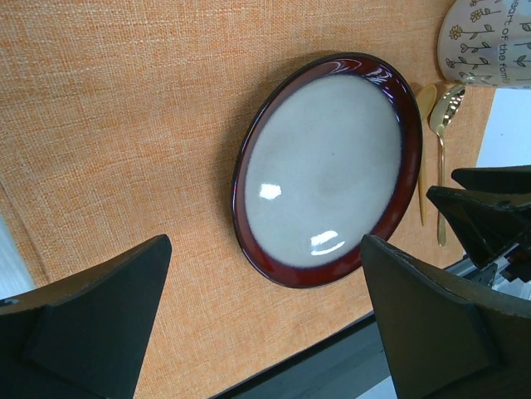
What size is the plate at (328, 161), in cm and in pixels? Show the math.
Actual size ≈ 19.5 cm
Edge pixels: (278, 283), (375, 57)
Size in the image = √((375 - 278)² + (283 - 57)²) = 246 px
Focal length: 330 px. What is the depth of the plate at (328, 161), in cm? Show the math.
Depth = focal length × actual size / size in the image = 330 × 19.5 / 246 = 26.2 cm
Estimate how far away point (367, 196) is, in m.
0.312
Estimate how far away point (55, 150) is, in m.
0.177
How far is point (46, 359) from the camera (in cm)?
6.8
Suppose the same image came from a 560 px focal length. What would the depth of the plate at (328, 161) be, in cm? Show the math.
Depth = focal length × actual size / size in the image = 560 × 19.5 / 246 = 44.4 cm
